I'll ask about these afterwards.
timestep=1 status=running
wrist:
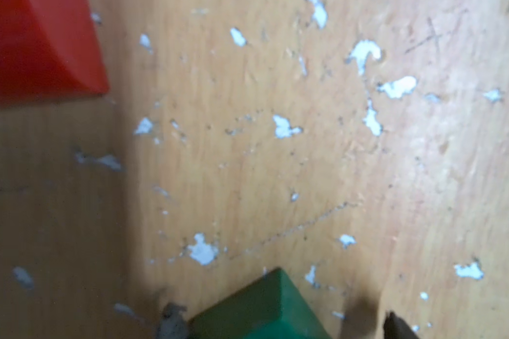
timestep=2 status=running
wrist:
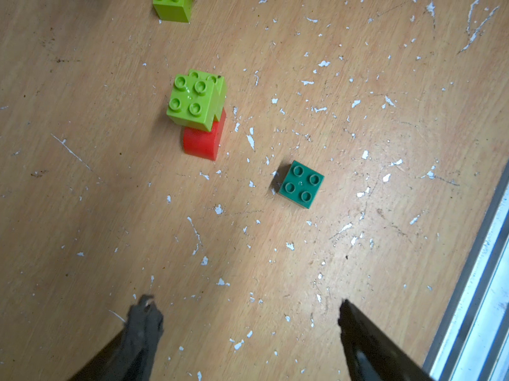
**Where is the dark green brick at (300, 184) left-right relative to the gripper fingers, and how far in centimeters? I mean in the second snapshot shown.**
5.1 cm to the right

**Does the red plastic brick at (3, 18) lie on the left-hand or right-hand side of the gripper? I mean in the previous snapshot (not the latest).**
left

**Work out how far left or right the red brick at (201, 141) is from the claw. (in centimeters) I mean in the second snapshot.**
4.1 cm to the left

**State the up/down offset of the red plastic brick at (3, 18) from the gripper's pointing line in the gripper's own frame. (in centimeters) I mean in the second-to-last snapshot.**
8.1 cm up

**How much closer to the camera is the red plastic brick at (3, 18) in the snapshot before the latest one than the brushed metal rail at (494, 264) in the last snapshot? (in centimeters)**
14.5 cm

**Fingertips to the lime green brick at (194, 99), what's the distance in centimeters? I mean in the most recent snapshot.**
approximately 14.2 cm

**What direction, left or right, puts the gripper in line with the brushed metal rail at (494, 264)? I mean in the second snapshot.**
right

